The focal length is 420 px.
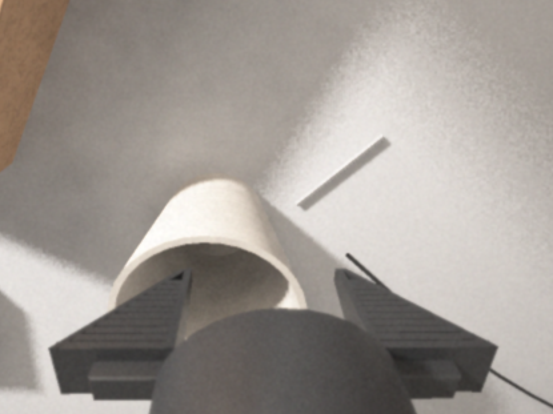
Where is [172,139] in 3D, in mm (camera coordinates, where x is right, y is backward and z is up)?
(-61, -240, 39)

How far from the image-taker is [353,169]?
0.850ft

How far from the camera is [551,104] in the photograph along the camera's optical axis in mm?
253

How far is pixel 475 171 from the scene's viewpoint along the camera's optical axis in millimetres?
267

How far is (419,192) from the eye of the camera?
0.270 m

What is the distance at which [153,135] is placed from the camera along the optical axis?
237 millimetres

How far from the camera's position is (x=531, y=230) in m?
0.291

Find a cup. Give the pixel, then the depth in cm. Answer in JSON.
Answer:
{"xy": [212, 264], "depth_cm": 26.5}

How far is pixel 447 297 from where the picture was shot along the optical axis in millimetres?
310

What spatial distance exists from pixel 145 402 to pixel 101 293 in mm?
114

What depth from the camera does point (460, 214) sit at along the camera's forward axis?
0.919ft

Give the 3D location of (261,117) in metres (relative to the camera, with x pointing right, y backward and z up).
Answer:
(-0.009, -0.239, 0.051)
